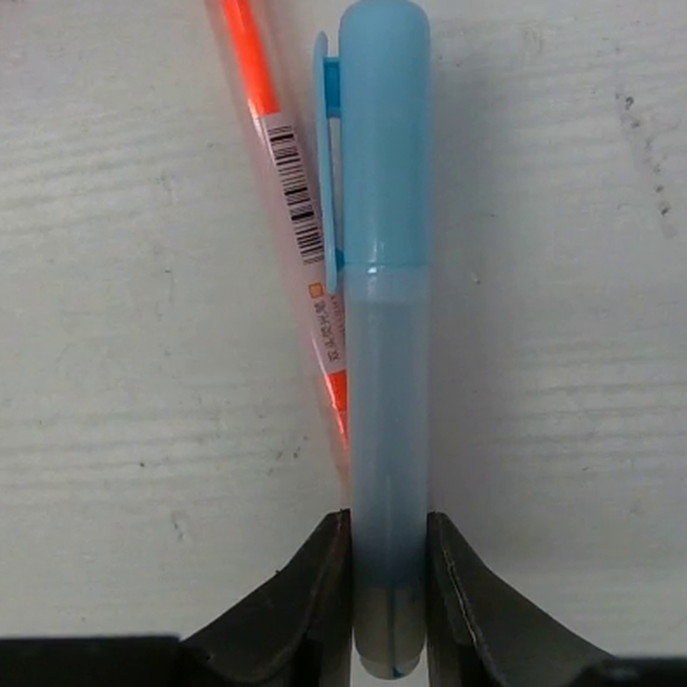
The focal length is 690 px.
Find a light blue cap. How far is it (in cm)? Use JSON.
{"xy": [373, 87], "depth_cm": 10.2}
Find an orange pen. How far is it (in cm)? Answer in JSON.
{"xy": [285, 177], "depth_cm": 13.0}
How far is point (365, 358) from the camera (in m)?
0.113
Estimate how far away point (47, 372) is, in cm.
14.8
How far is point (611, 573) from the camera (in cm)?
15.7
